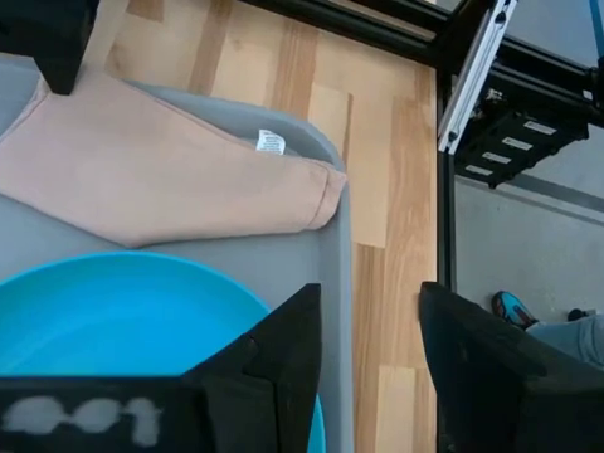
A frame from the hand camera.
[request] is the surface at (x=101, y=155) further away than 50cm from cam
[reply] no
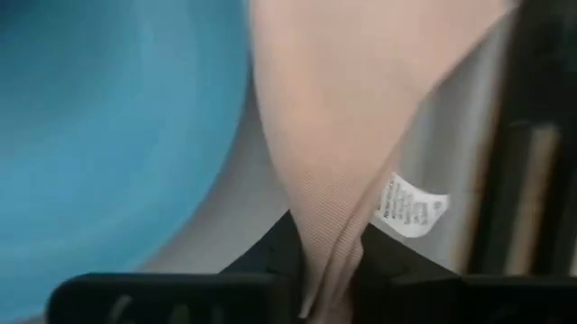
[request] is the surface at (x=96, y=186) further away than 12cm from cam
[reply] yes
